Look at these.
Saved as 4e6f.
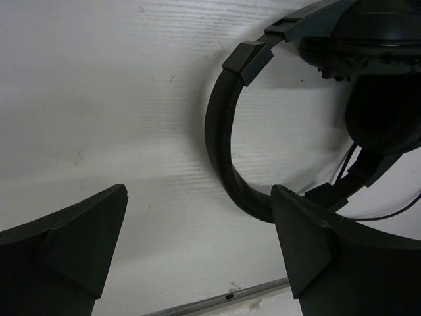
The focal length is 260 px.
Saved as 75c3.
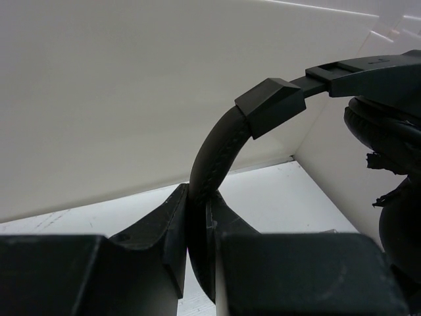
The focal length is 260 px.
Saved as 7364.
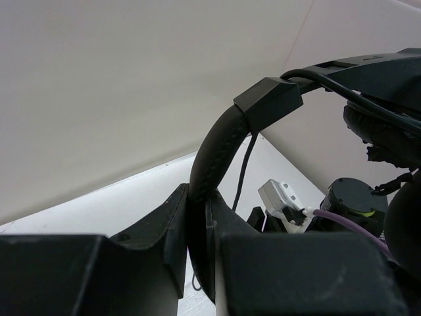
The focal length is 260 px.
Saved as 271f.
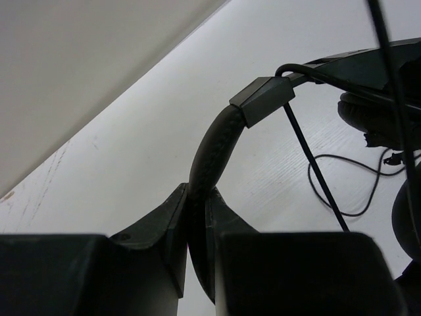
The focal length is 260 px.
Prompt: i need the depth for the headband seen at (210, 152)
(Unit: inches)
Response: The depth is 4.3 in.

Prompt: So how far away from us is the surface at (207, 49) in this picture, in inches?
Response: It's about 21.6 in away.

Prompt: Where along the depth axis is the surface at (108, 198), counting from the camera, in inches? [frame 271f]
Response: The surface at (108, 198) sits about 20.1 in away.

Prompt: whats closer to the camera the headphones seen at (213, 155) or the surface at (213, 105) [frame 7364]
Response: Looks like the headphones seen at (213, 155).

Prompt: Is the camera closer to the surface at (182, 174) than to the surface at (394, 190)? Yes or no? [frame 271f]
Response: No.

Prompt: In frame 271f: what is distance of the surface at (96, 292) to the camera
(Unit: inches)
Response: About 1.4 in.

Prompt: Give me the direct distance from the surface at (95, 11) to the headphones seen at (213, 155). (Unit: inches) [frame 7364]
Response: Straight line: 17.6 in.

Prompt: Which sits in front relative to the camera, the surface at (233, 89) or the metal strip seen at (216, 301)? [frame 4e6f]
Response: The surface at (233, 89), I think.

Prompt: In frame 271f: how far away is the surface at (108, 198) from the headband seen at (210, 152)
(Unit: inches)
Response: It comes to 18.0 in.

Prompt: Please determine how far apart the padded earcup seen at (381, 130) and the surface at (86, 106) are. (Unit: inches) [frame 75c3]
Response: Just about 21.3 in.

